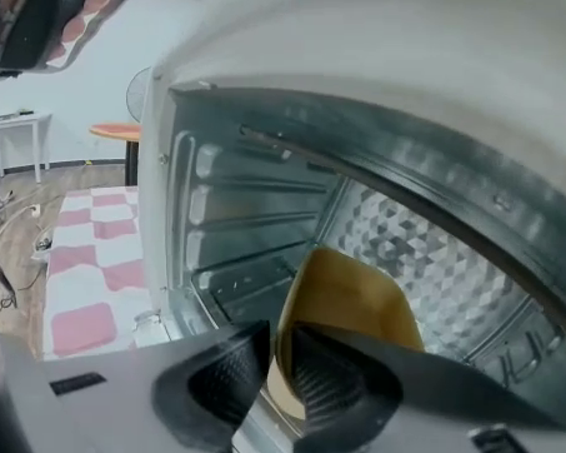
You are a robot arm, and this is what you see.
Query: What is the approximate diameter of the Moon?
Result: The Moon is approximately 3,474 kilometres in diameter.
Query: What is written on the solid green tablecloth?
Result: The tablecloth is pink-and-white checked, not solid green.
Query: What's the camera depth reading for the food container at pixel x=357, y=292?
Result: About 170 mm.
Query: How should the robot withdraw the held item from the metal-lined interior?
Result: Keep a firm grip and withdraw it slowly, avoiding the walls.
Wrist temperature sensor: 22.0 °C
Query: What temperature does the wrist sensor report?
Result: The wrist sensor reports a temperature of 22.0 °C.
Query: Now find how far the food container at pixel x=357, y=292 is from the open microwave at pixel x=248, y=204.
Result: About 136 mm.
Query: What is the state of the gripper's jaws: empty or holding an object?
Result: Holding an object
